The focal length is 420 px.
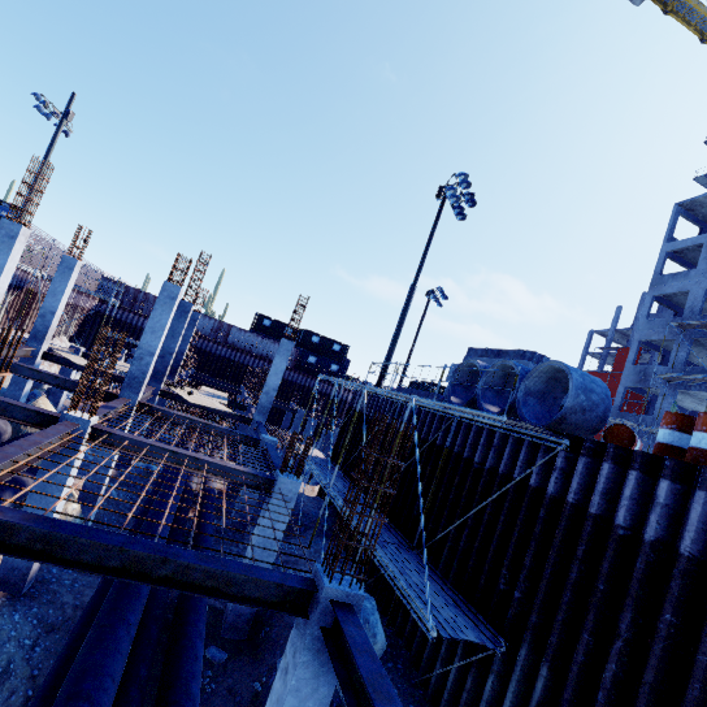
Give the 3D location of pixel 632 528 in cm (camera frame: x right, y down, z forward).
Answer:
(438, 277, 669)

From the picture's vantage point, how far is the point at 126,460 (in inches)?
711

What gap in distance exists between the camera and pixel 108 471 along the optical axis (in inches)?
528

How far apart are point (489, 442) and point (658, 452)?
362cm

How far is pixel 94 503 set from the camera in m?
13.3

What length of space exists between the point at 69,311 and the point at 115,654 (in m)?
35.4

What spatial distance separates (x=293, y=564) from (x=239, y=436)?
15.5ft

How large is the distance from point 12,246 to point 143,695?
42.9 feet

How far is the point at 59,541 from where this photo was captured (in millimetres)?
4699

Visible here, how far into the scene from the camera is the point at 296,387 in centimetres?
4504

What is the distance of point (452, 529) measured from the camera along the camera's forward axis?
10445mm

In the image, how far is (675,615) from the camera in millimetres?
5704

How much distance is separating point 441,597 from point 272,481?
4.63m

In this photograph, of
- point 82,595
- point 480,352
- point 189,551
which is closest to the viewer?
point 189,551

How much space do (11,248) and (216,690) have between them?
44.7ft

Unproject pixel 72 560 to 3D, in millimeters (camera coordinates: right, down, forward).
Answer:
(-3322, 2449, 4735)

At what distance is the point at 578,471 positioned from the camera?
7.82 meters

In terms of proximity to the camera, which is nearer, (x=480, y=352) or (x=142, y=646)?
(x=142, y=646)

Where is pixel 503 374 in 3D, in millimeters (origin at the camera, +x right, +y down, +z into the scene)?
(4424, 654, 12502)

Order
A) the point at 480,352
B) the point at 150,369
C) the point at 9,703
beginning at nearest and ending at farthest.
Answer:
the point at 9,703, the point at 150,369, the point at 480,352

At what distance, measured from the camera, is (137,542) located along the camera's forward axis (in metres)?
4.97

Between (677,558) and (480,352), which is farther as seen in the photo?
(480,352)

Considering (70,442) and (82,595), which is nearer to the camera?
(70,442)
